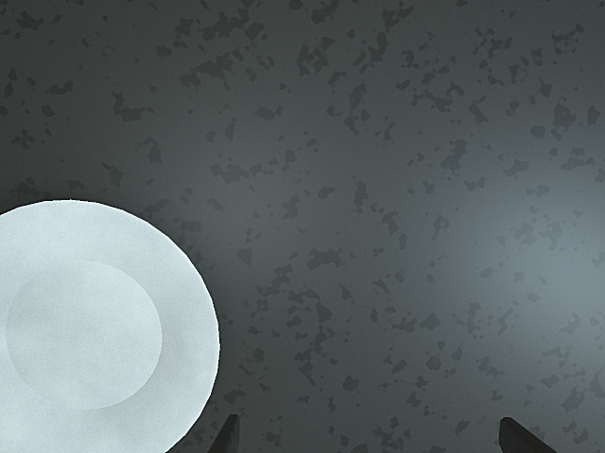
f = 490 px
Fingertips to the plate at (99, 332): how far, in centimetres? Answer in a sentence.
The gap between the jaw tips and the plate at (99, 332) is about 15.4cm.

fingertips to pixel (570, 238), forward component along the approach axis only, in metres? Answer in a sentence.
Looking down the gripper's axis, the fingertips are behind pixel (570, 238) by 0.096m.

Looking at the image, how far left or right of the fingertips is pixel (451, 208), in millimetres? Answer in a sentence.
The side offset from the fingertips to pixel (451, 208) works out to 55mm to the right.

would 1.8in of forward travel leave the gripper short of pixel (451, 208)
Yes.

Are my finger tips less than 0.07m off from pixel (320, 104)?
No.

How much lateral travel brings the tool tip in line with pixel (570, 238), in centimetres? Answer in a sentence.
The left-right offset of pixel (570, 238) with respect to the end effector is 12.1cm to the right.

